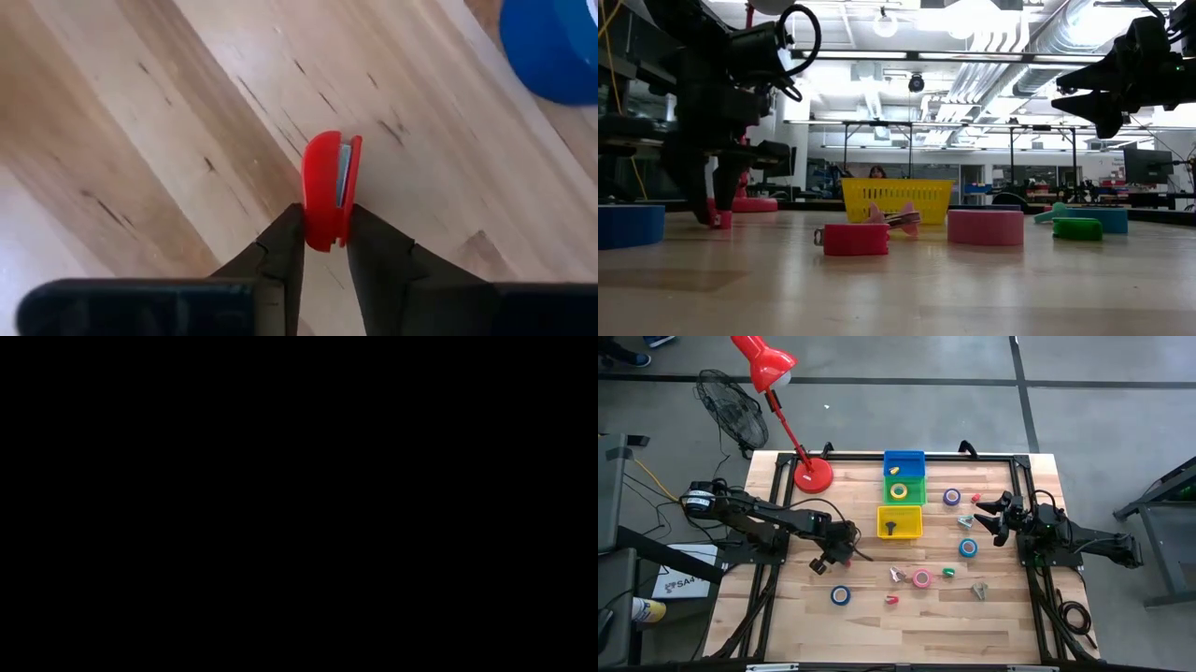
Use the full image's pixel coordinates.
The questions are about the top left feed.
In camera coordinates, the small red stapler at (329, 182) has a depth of 0.10 m.
